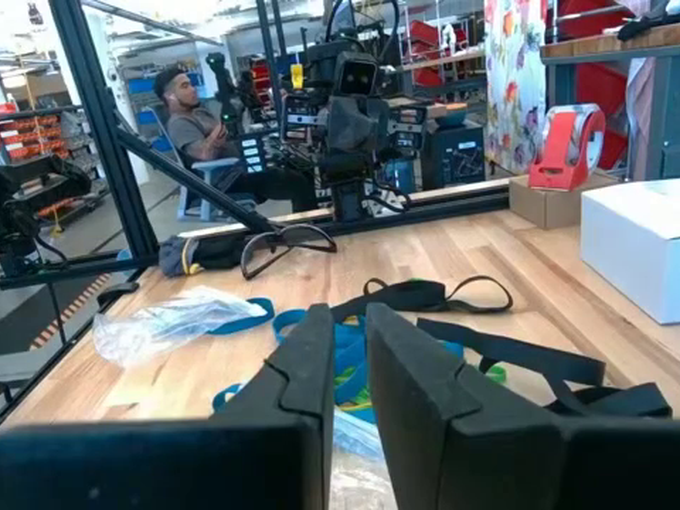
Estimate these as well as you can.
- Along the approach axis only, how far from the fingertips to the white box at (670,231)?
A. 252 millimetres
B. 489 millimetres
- A
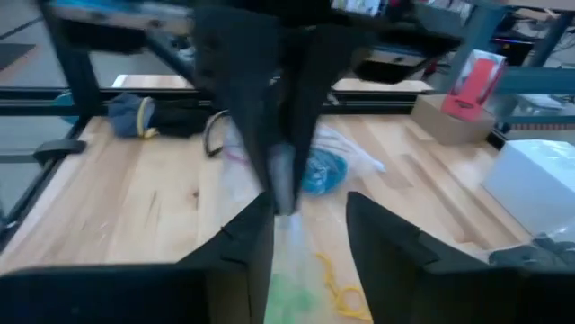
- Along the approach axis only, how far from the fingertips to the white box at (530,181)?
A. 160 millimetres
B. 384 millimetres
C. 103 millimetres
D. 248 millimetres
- D
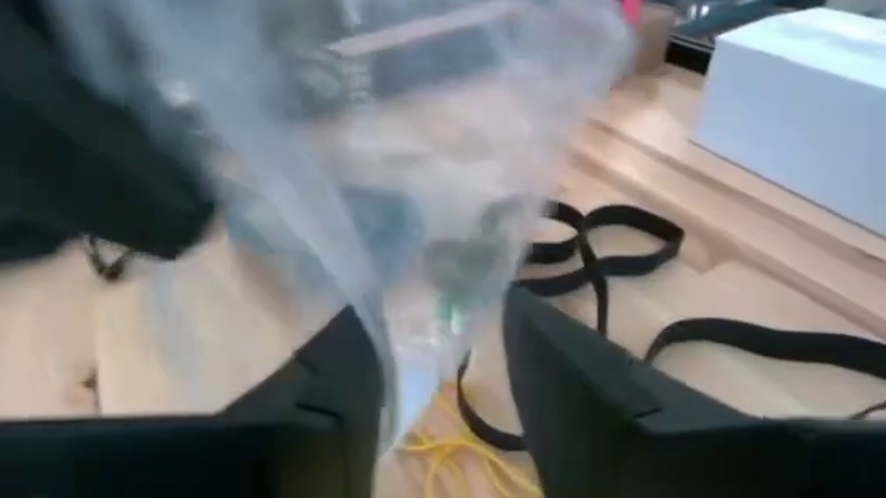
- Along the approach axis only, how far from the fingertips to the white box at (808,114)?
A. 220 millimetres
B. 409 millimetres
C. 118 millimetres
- A
